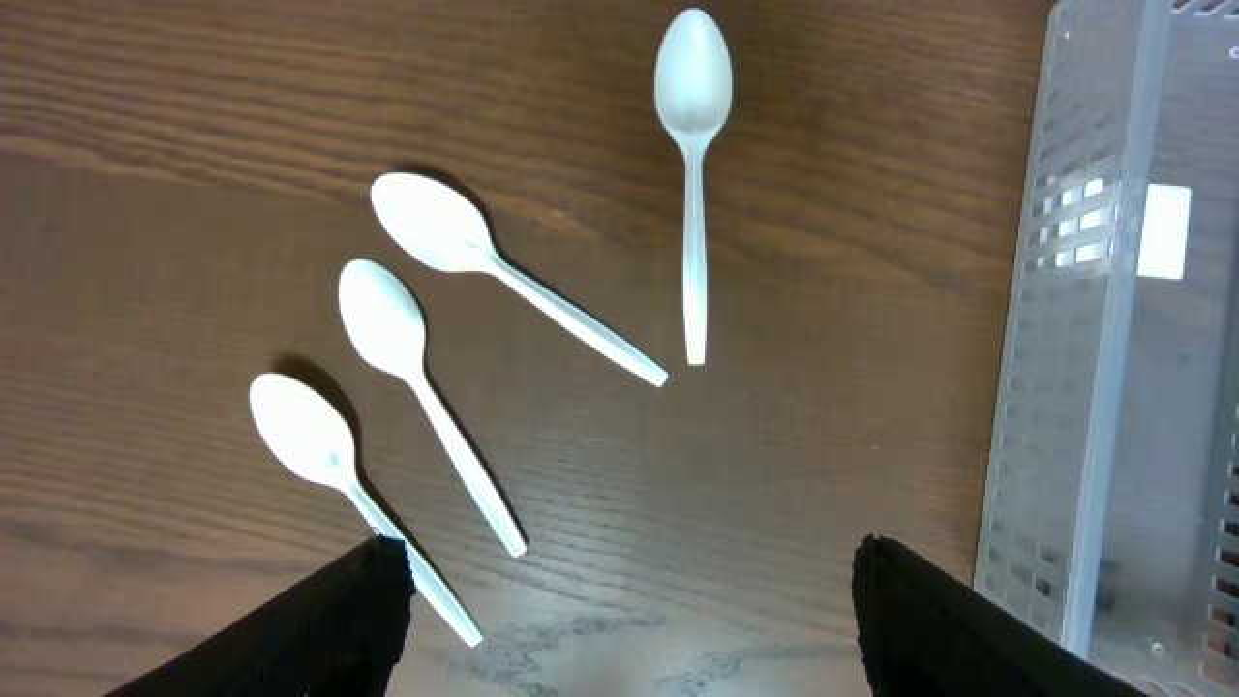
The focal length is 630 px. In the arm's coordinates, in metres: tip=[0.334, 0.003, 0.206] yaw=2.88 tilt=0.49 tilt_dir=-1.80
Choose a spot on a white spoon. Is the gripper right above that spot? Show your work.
White spoon: pixel (694, 60)
Where the gripper would land: (628, 430)
Offset right in the image ≈ 0.029 m
Offset up in the image ≈ 0.177 m
Image right, in the arm's axes = (cos(yaw), sin(yaw)) = (cos(2.88), sin(2.88)) = (-0.966, 0.259)
Image up, in the arm's axes = (-sin(yaw), cos(yaw)) = (-0.259, -0.966)
Move = offset right × image right + offset up × image up = 0.029 × (-0.966, 0.259) + 0.177 × (-0.259, -0.966) = (-0.074, -0.163) m
New position = tip + move = (0.334, 0.003) + (-0.074, -0.163) = (0.260, -0.160) m
Length of the move = √((-0.074)² + (-0.163)²) = 0.179 m
Lined up (within 0.02 m)? 0.179 ≥ 0.02, so no
